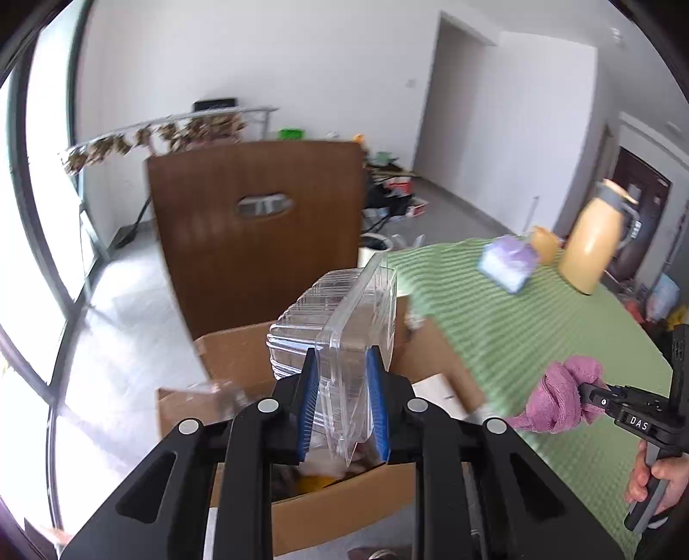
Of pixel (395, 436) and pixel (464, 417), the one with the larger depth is pixel (464, 417).
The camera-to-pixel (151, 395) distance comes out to thirty-four inches.
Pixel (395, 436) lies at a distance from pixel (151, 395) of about forty-eight inches.
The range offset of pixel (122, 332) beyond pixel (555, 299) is twenty-five inches.
